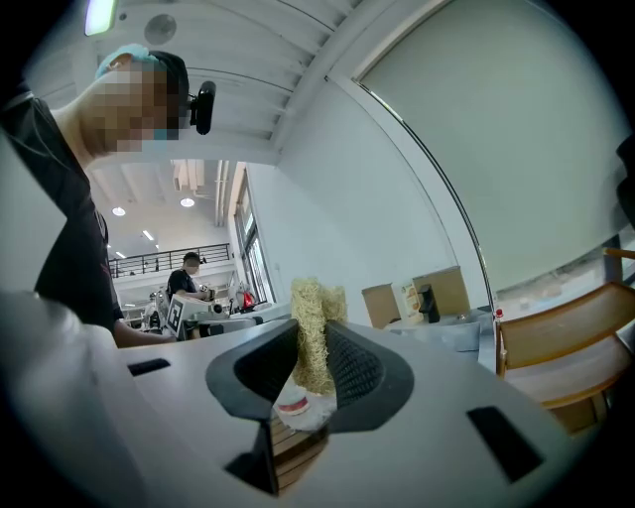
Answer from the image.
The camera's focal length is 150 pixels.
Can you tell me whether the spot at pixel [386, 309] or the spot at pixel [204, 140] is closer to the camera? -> It looks like the spot at pixel [386, 309] is nearer.
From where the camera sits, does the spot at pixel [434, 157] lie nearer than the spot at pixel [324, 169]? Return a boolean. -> true
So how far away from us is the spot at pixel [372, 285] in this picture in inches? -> Depth: 36.9 inches.
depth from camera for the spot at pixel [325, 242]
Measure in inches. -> 49.8 inches or so.
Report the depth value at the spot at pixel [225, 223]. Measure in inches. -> About 262.7 inches.
